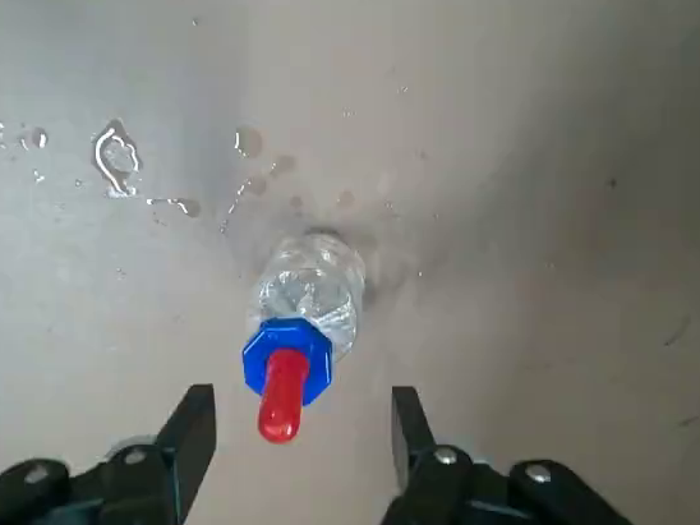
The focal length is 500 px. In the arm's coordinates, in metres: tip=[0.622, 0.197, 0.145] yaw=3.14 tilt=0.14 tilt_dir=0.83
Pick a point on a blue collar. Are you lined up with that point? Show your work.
Blue collar: at (305, 342)
Where the gripper would land: (319, 353)
Error right in the image ≈ -0.005 m
Error up in the image ≈ 0.004 m
Image right, in the arm's axes = (cos(yaw), sin(yaw)) = (cos(3.14), sin(3.14)) = (-1.000, 0.002)
Image up, in the arm's axes = (-sin(yaw), cos(yaw)) = (-0.002, -1.000)
Move = error right × image right + error up × image up = -0.005 × (-1.000, 0.002) + 0.004 × (-0.002, -1.000) = (0.005, -0.004) m
Target = tip + move = (0.622, 0.197) + (0.005, -0.004) = (0.627, 0.193) m
Length of the move = √(0.005² + (-0.004)²) = 0.006 m
Lined up (within 0.02 m)? 0.006 < 0.02, so yes
